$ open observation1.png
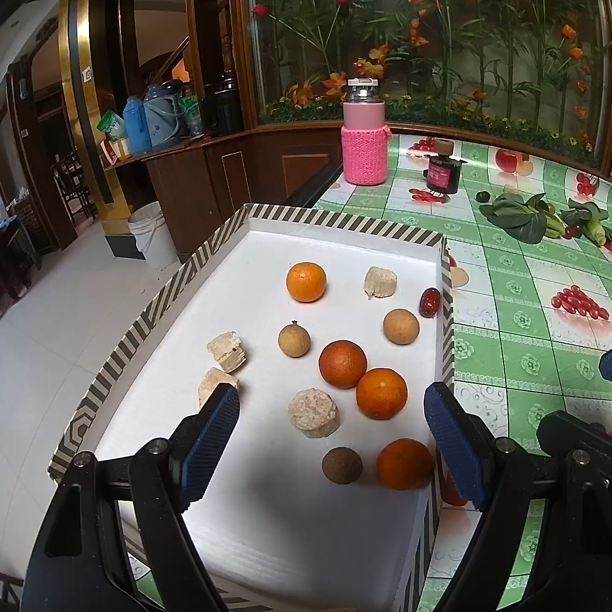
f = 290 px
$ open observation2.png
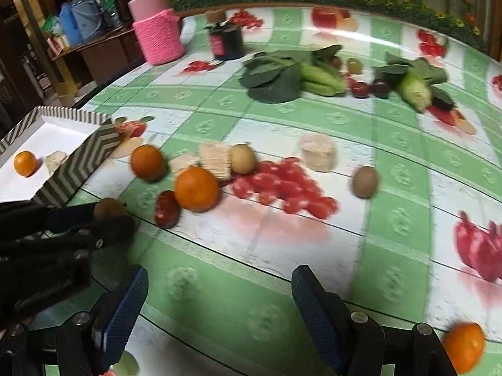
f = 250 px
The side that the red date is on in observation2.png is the left.
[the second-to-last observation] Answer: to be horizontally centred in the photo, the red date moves left.
